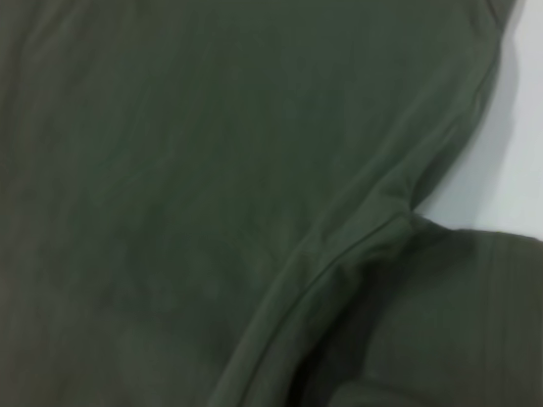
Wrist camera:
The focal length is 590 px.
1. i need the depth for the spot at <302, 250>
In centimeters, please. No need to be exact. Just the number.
24
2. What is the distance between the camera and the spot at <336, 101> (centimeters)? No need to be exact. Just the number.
28
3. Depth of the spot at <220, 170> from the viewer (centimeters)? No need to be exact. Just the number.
28
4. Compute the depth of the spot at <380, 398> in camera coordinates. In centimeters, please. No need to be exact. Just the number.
22
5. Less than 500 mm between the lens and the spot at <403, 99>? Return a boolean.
True
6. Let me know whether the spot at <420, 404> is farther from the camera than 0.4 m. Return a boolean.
False
